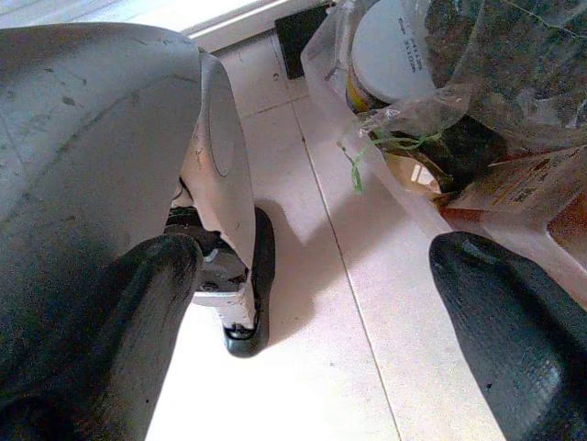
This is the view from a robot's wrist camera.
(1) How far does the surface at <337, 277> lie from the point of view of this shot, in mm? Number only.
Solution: 568
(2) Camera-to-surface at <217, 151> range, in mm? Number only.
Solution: 202
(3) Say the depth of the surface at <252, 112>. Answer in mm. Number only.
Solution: 619
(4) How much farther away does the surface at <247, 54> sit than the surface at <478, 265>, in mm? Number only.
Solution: 544
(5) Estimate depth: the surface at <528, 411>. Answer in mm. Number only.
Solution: 65
